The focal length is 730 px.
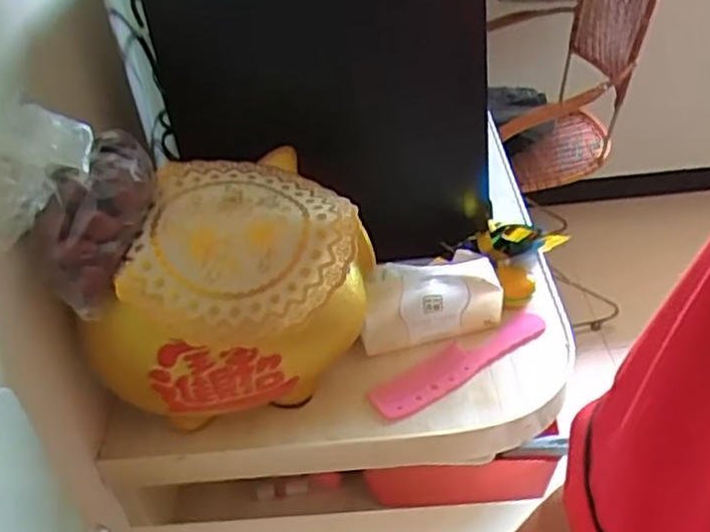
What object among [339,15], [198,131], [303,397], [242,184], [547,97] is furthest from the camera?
[547,97]

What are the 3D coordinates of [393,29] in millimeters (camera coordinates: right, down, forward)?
(47, -288, 888)

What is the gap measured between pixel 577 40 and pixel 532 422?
1418mm

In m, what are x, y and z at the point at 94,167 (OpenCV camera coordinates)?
(-0.195, -0.074, 0.549)

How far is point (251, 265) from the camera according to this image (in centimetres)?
56.3

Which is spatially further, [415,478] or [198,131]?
[198,131]

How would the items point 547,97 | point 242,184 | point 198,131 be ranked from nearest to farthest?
point 242,184 → point 198,131 → point 547,97

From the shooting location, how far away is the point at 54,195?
1.706 ft

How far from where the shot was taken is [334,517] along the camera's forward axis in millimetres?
638

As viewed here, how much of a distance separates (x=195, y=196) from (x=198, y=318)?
0.356 feet

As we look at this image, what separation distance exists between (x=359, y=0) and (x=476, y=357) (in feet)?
1.293

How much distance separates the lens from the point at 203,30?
2.783 feet

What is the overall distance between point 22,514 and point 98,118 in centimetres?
48.7

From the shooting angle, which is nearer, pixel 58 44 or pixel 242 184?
pixel 242 184

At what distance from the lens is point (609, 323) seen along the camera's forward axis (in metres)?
1.872

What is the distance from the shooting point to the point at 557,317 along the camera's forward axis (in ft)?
2.480

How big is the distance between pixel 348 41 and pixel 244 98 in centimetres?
21.3

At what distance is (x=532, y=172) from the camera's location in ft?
5.593

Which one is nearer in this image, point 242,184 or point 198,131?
point 242,184

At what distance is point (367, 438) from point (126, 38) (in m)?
0.511

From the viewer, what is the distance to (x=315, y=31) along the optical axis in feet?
2.762

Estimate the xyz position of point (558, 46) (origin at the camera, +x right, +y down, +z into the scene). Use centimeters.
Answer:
(52.0, -56.1, 185.8)

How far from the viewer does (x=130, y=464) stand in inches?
25.69
